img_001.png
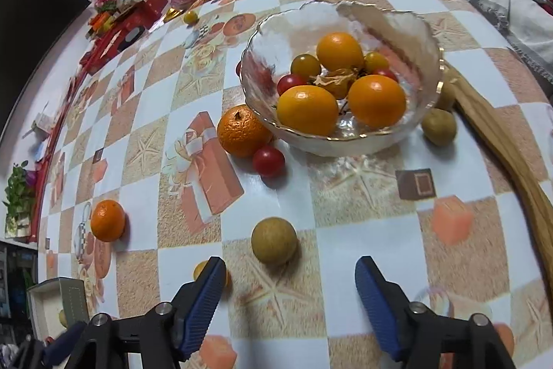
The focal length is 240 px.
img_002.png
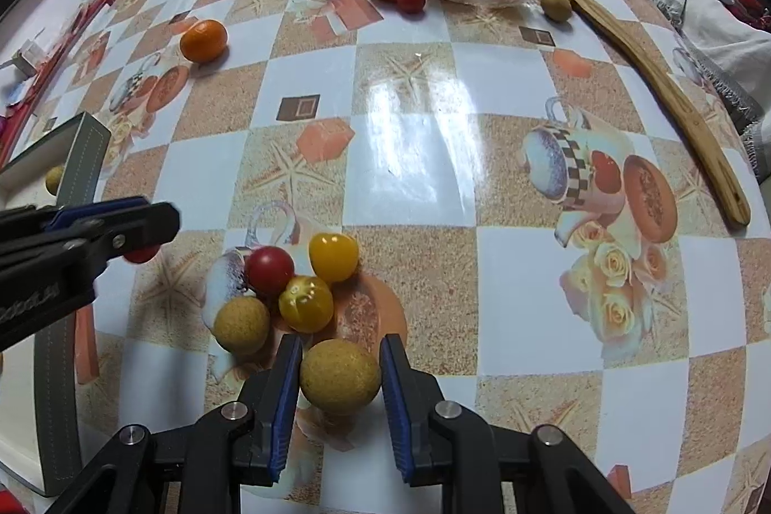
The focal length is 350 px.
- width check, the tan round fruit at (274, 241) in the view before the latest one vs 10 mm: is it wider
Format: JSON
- {"result": true}
